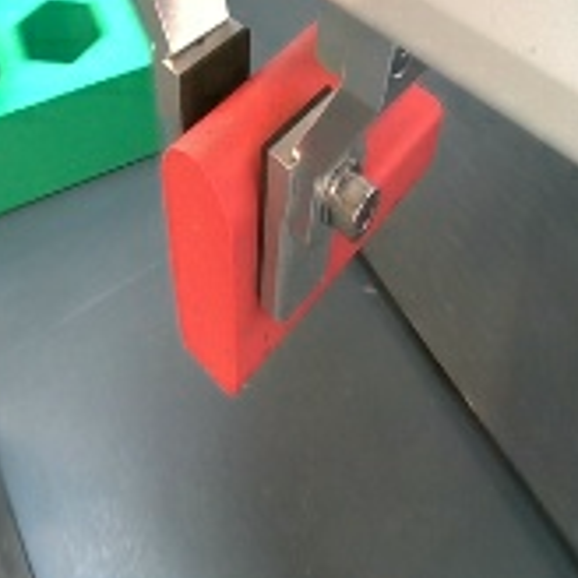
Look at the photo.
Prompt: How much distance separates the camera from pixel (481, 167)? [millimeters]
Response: 284 millimeters from the camera.

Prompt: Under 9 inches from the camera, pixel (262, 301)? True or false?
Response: true

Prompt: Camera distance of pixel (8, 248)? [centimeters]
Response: Depth: 30.0 centimeters.

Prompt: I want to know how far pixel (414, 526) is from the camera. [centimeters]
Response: Its depth is about 25.2 centimeters.

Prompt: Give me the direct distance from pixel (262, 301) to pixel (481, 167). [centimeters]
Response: I'd say 18.1 centimeters.

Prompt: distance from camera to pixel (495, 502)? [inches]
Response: Somewhere near 10.3 inches.

